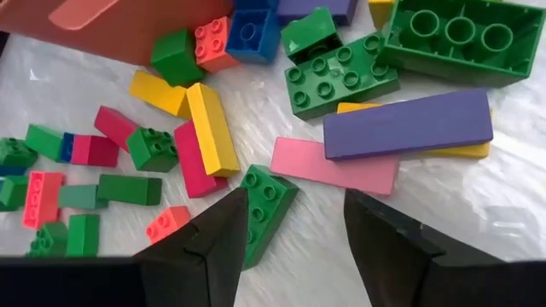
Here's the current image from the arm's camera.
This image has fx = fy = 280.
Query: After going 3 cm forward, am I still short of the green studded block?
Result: yes
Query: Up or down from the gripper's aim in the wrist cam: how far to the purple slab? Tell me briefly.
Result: 2.2 cm up in the tool frame.
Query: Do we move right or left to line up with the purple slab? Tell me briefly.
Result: Looks like right.
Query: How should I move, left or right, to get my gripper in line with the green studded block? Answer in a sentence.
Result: The answer is left.
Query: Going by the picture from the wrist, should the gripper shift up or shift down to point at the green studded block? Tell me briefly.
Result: In the picture, down.
